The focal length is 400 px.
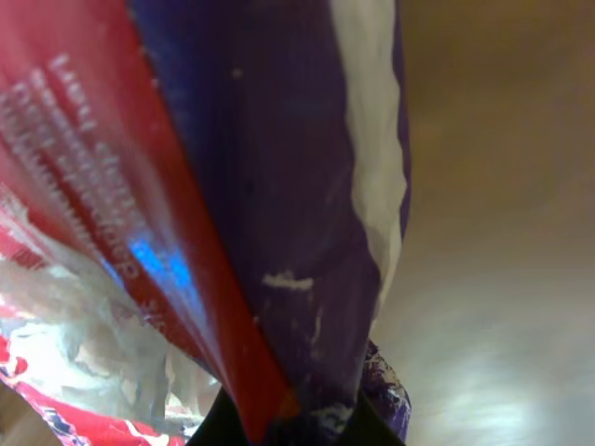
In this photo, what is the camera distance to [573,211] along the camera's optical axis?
15.1 cm

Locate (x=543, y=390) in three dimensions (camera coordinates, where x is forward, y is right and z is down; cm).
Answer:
(16.7, 10.0, 6.8)

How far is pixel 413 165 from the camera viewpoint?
0.167 metres

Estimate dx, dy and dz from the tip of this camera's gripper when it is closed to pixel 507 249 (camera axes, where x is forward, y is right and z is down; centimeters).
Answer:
(6.6, 8.7, -2.4)

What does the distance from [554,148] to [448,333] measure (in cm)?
8.5

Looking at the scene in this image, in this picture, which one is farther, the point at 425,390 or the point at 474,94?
the point at 425,390

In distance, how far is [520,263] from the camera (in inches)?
6.32

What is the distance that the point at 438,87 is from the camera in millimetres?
159

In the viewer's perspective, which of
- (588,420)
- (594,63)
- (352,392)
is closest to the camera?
(352,392)

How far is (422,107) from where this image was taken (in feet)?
0.532

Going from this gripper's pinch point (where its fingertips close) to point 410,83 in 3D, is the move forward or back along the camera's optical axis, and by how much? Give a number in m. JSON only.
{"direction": "forward", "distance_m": 0.067}

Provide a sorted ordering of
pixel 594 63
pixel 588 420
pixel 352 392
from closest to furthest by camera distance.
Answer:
pixel 352 392 → pixel 594 63 → pixel 588 420

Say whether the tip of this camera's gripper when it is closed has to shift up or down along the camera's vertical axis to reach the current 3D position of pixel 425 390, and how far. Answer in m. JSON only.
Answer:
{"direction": "down", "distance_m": 0.042}

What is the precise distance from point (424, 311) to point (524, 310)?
0.038 m

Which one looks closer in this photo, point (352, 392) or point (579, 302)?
point (352, 392)

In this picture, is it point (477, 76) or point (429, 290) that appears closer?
point (477, 76)

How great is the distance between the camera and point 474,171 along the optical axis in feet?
0.525

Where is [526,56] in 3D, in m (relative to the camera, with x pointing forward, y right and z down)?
(0.147, 0.082, -0.060)

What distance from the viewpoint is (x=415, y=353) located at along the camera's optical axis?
7.21 inches

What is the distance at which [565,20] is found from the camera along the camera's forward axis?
0.140m

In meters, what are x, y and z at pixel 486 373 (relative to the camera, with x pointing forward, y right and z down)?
(0.173, 0.080, 0.064)

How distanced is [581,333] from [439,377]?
5.8 cm

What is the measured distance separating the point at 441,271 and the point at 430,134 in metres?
0.057

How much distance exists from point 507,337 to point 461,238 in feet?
0.147

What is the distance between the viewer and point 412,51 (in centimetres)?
15.9

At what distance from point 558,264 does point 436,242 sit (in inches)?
1.73

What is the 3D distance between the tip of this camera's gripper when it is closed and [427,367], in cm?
11.2
